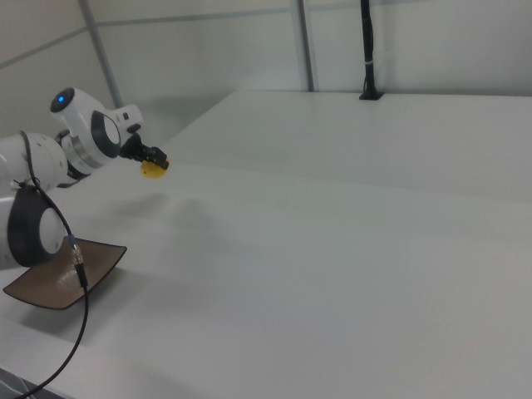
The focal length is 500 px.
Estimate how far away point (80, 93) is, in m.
1.092
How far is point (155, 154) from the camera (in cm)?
127.8
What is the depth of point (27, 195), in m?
0.739
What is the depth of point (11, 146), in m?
0.787
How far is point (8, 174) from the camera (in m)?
0.760
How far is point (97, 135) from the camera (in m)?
1.066
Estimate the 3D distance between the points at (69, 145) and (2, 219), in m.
0.395
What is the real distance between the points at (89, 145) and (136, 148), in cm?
20.4
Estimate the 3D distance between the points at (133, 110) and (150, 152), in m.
0.120
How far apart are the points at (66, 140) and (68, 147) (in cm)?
1.8
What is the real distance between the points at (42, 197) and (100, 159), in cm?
33.5
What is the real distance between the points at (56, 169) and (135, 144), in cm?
40.3
